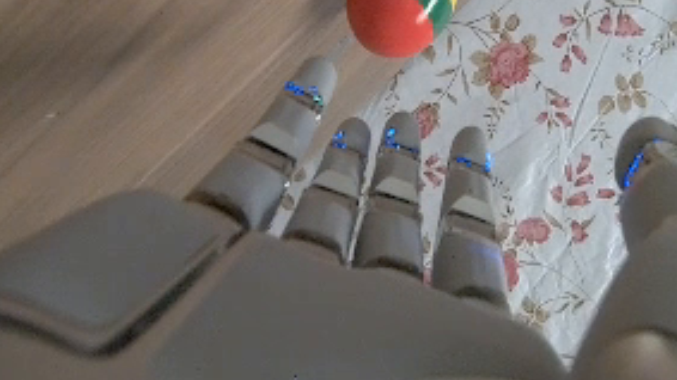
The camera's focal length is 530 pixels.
The point at (515, 252) has a depth from the camera of 64.6 cm.
Looking through the camera, the point at (436, 29) is about 28.5 cm away.
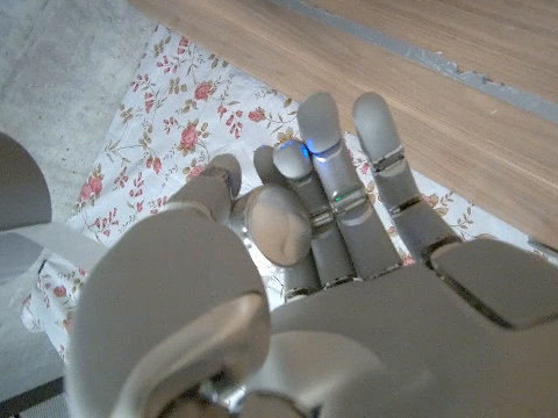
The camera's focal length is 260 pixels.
The point at (248, 89) has a depth from the camera of 64.7 cm.
Looking through the camera, the point at (144, 107) is about 76.1 cm away.
